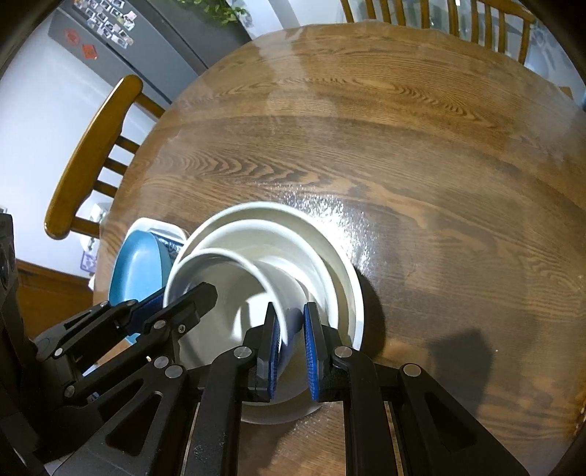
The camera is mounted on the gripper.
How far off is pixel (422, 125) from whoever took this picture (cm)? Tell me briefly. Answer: Pixel (422, 125) sits 16.3 centimetres from the camera.
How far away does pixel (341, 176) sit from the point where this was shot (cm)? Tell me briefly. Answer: Relative to the camera, pixel (341, 176) sits at a depth of 17.9 centimetres.
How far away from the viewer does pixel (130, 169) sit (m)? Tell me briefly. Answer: Pixel (130, 169) sits 0.338 metres from the camera.
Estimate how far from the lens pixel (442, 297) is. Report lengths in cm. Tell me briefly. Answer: Seen from the camera, pixel (442, 297) lies at a depth of 13.0 centimetres.
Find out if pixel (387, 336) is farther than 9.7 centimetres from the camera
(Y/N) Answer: Y
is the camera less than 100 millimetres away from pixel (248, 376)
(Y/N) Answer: Y
